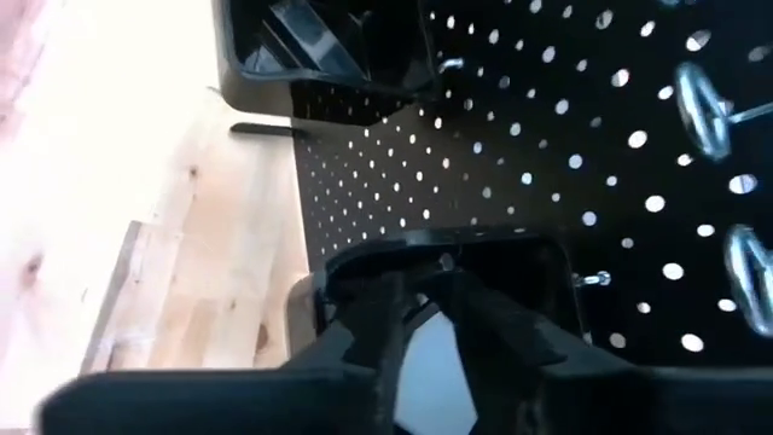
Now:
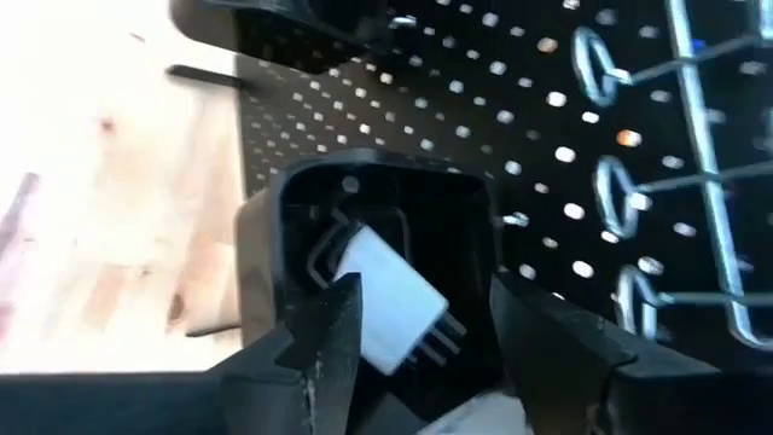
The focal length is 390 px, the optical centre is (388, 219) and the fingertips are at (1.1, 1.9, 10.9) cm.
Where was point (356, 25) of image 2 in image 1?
[405, 72]
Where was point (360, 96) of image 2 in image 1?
[413, 142]
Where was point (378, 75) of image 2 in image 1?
[432, 120]
